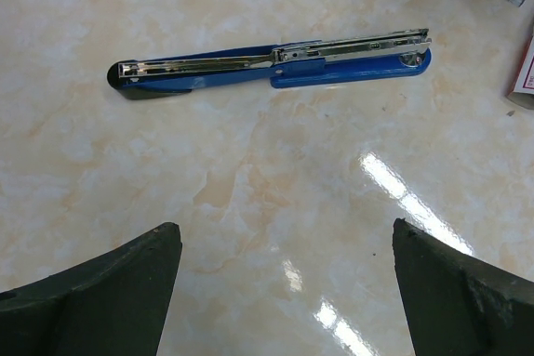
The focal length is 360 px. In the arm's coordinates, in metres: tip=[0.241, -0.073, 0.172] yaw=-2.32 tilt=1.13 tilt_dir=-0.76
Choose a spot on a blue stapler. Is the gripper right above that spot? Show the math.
Blue stapler: pixel (395, 54)
Spot straight below the gripper: (283, 256)
Gap right in the picture ≈ 0.101 m
Gap up in the picture ≈ 0.176 m
Picture right, in the arm's axes = (cos(yaw), sin(yaw)) = (cos(-2.32), sin(-2.32)) = (-0.681, -0.732)
Picture up, in the arm's axes = (-sin(yaw), cos(yaw)) = (0.732, -0.681)
Move = gap right × picture right + gap up × picture up = 0.101 × (-0.681, -0.732) + 0.176 × (0.732, -0.681) = (0.060, -0.194) m
Goal = tip + move = (0.241, -0.073) + (0.060, -0.194) = (0.301, -0.267) m
Length of the move = √(0.060² + (-0.194)²) = 0.203 m
Lined up (within 0.02 m)? 0.203 ≥ 0.02, so no
